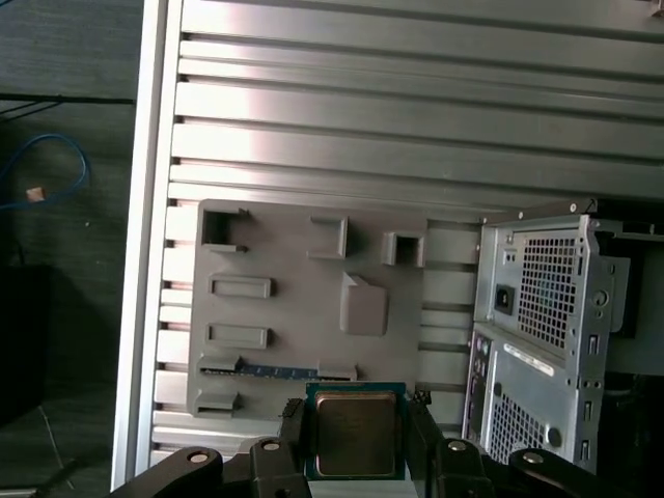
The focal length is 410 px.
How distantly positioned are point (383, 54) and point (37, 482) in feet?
5.142

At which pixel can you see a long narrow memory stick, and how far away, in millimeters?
(275, 369), 387 millimeters

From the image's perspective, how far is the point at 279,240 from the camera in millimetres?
390

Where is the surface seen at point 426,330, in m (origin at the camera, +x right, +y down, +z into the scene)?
(0.094, 0.074, 0.402)

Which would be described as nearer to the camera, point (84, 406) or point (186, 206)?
point (186, 206)

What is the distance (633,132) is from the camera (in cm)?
39.8

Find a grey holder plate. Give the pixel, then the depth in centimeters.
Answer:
(302, 312), 39.2 centimeters

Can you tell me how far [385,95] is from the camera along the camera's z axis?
0.395 metres

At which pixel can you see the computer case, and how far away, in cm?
(540, 332), 29.8 cm

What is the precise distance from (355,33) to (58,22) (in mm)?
1279

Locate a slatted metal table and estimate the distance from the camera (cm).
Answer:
[415,104], 39.5 cm

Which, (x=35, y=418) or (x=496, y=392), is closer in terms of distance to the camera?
(x=496, y=392)

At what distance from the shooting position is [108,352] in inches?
48.49

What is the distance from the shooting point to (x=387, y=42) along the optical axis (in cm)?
39.3

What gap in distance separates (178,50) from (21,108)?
1.177m

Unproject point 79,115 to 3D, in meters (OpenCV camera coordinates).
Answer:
(-0.760, -0.421, 1.231)

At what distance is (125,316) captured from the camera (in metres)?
0.396

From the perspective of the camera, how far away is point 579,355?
0.229 metres

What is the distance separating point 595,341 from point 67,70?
4.940ft

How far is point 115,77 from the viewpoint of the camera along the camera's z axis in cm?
122.8

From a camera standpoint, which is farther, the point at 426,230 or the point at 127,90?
the point at 127,90
